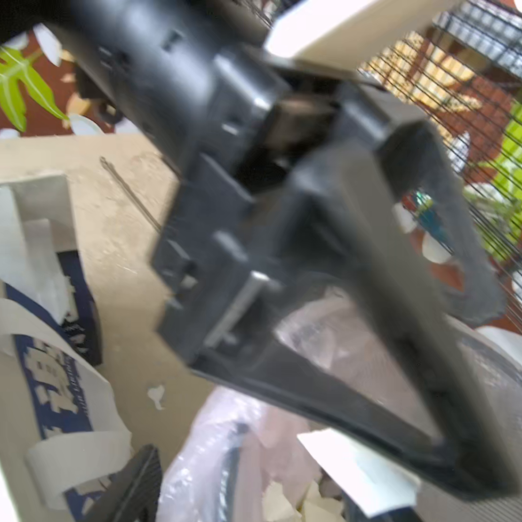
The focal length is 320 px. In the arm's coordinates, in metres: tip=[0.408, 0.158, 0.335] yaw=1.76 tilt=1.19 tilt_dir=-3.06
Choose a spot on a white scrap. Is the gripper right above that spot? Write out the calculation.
White scrap: at (351, 470)
Going straight down, the gripper lands at: (219, 494)
Error right in the picture ≈ 0.024 m
Error up in the picture ≈ -0.004 m
Picture right, in the arm's axes = (cos(yaw), sin(yaw)) = (cos(1.76), sin(1.76)) = (-0.188, 0.982)
Picture up, in the arm's axes = (-sin(yaw), cos(yaw)) = (-0.982, -0.188)
Move = error right × picture right + error up × picture up = 0.024 × (-0.188, 0.982) + (-0.004) × (-0.982, -0.188) = (-0.001, 0.024) m
Target = tip + move = (0.408, 0.158) + (-0.001, 0.024) = (0.407, 0.182) m
Length of the move = √((-0.001)² + 0.024²) = 0.024 m
Lined up (within 0.02 m)? 0.024 ≥ 0.02, so no
